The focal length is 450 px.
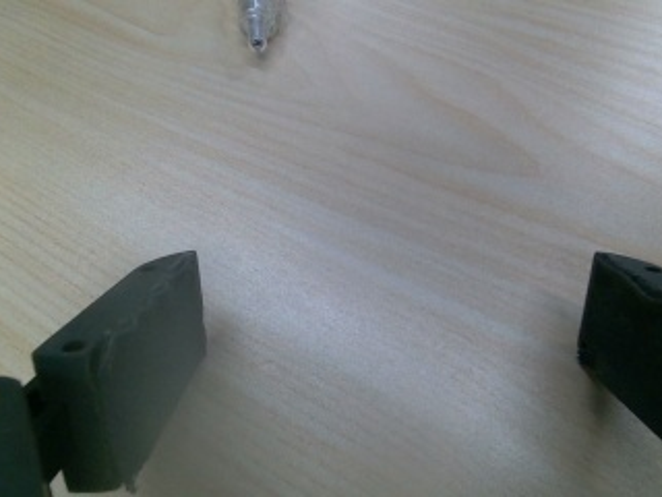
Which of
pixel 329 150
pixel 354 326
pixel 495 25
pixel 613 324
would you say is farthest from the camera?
pixel 495 25

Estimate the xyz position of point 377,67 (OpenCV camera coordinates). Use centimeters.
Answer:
(1.5, -5.7, 14.1)

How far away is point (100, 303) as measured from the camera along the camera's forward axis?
7.2 cm

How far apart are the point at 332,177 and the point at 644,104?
9.7 centimetres

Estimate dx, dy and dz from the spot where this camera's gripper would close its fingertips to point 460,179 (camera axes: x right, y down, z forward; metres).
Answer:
(0.021, -0.027, 0.008)

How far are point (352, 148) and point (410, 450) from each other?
79 mm

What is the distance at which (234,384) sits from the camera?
0.322ft

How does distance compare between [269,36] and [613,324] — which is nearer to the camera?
[613,324]

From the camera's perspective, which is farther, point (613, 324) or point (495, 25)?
point (495, 25)

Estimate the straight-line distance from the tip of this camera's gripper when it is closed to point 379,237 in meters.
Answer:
0.012

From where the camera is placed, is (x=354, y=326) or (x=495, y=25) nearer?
(x=354, y=326)

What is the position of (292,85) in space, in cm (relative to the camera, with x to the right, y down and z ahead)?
(-1.2, -5.0, 13.9)

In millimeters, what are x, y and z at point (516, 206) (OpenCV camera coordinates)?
(48, -11, 115)

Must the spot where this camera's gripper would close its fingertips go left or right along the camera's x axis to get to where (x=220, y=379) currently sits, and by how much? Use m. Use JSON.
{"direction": "left", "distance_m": 0.038}

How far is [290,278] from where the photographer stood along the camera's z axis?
109 millimetres

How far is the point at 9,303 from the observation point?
11.0 cm

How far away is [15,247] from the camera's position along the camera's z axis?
11.7cm

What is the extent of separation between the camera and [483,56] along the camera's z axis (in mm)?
141

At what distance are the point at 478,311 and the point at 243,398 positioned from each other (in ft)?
0.185

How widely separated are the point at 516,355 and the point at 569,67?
9.7 centimetres

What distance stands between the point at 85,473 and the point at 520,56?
0.153 m

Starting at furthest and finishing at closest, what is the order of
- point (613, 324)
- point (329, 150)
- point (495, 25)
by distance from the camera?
point (495, 25) → point (329, 150) → point (613, 324)

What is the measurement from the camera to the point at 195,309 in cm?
8.8

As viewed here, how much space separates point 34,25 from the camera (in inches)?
6.21

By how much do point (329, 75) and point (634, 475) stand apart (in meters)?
0.128

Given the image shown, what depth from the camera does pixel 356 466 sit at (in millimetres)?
89

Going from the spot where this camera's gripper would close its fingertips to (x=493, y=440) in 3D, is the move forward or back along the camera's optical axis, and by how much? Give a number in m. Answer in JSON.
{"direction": "back", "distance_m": 0.022}
